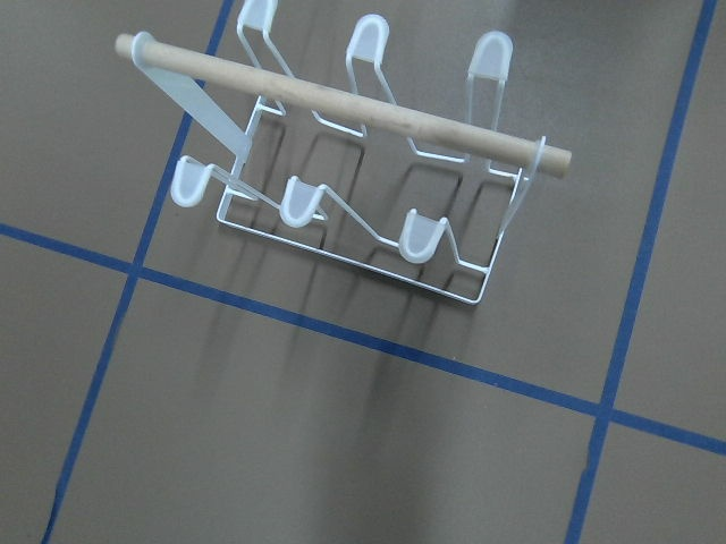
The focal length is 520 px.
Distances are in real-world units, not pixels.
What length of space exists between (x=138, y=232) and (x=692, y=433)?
1.543ft

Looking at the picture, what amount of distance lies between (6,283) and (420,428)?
1.274 feet

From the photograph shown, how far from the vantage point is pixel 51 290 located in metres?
0.465

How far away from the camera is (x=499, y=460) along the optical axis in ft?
1.304

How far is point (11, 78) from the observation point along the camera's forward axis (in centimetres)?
49.9

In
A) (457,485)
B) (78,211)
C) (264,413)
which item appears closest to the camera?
(457,485)

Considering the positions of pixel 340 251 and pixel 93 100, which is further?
pixel 93 100

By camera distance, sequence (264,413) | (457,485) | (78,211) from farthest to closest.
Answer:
(78,211)
(264,413)
(457,485)

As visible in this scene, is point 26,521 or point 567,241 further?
point 26,521

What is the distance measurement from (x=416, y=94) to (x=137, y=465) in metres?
0.387

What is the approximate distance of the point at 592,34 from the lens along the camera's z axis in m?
0.429

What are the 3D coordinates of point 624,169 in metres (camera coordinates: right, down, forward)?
(0.205, -0.079, 0.412)

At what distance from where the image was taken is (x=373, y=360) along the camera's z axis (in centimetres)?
41.9

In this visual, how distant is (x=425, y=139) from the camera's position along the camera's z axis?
0.264 metres

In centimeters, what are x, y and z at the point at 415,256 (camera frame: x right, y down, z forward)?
(2.6, -0.7, 26.7)

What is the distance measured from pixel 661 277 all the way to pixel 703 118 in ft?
0.429

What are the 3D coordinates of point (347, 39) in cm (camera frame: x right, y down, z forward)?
(-1.5, -20.2, 45.8)

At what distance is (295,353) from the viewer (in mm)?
428

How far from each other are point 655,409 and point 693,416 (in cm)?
2.7

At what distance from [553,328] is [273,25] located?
35.4 cm

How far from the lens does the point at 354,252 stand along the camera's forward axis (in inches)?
16.97

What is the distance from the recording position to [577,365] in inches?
15.70
